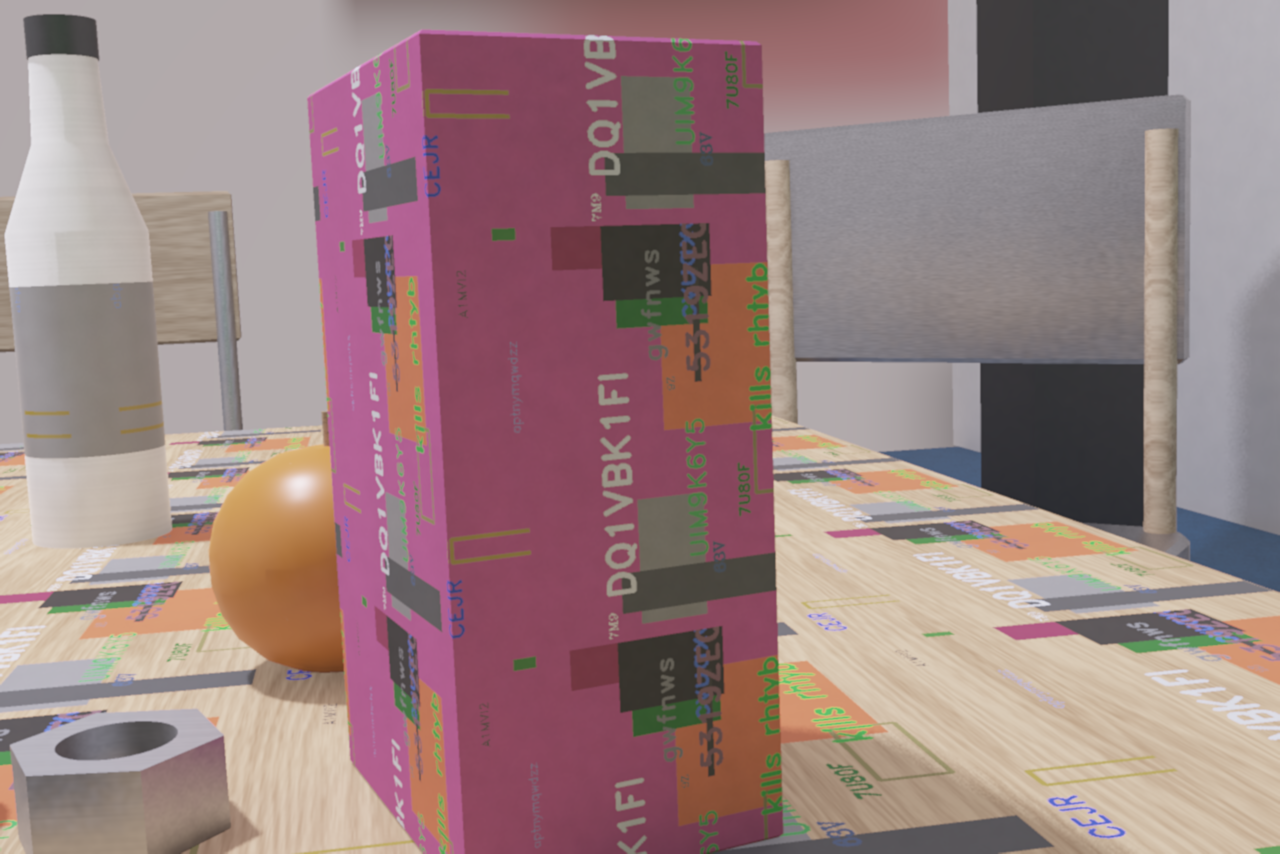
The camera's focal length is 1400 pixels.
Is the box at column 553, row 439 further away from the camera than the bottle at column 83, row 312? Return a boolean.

false

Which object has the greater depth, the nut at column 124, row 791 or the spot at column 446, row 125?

the nut at column 124, row 791

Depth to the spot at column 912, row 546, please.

55.1cm

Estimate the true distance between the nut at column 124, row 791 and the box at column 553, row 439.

11.2cm

